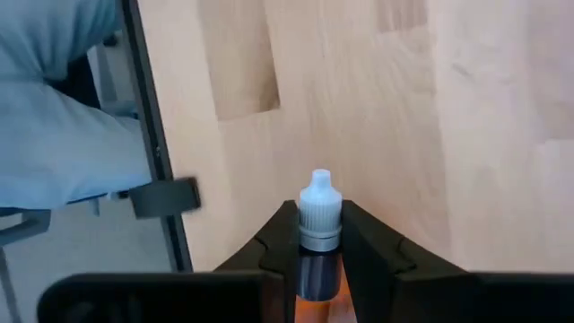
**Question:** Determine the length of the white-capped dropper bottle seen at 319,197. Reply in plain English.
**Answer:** Lengthwise, the white-capped dropper bottle seen at 319,197 comes in at around 1.1 inches.

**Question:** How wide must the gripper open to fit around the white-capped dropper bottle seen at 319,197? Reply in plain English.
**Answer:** For the white-capped dropper bottle seen at 319,197, the width is 0.5 inches.

